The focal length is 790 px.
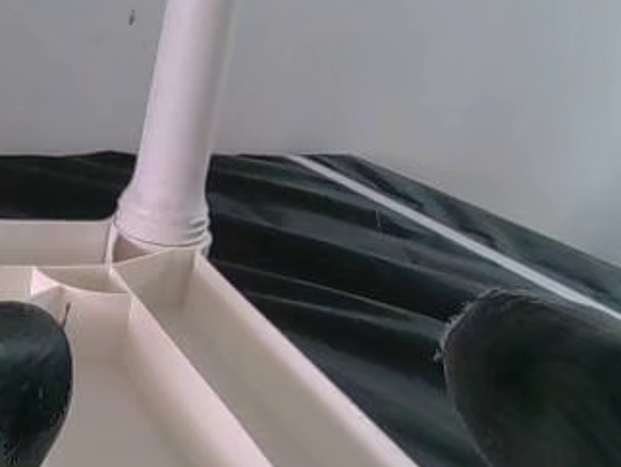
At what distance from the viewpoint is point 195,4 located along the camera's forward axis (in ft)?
1.24

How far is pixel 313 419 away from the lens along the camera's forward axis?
32.1 centimetres

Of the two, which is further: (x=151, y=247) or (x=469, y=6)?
(x=469, y=6)

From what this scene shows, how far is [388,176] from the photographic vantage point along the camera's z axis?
825mm

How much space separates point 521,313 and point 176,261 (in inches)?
12.65

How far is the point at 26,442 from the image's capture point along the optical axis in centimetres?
7.9

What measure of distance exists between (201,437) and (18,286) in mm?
120

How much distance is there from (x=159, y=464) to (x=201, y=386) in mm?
37

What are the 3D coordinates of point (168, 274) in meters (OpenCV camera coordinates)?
(-0.074, 0.022, 0.399)

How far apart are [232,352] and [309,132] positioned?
46.3cm

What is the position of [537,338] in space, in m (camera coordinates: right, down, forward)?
(0.023, 0.011, 0.085)

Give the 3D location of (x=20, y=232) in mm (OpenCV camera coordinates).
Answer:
(-150, -1, 389)

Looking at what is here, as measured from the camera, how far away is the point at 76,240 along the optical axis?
0.41 m

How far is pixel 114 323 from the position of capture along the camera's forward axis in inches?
13.96

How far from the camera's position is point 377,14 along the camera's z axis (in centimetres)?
82.0

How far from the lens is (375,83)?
2.772 ft

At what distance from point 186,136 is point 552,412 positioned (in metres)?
0.33

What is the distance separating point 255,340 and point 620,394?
11.58 inches

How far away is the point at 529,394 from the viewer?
0.274 feet
